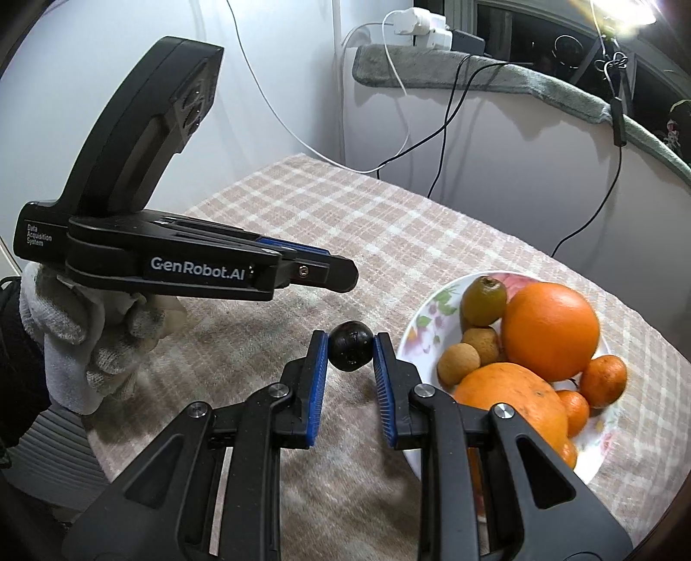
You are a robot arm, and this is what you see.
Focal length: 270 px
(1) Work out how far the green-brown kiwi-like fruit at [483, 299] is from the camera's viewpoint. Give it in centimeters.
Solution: about 15.1 centimeters
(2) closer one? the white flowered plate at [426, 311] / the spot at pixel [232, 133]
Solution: the white flowered plate at [426, 311]
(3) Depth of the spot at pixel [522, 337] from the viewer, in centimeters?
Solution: about 13.3 centimeters
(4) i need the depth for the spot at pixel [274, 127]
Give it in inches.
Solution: about 15.3 inches
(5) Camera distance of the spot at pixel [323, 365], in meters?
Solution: about 0.100 meters
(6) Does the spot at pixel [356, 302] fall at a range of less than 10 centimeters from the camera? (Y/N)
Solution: N
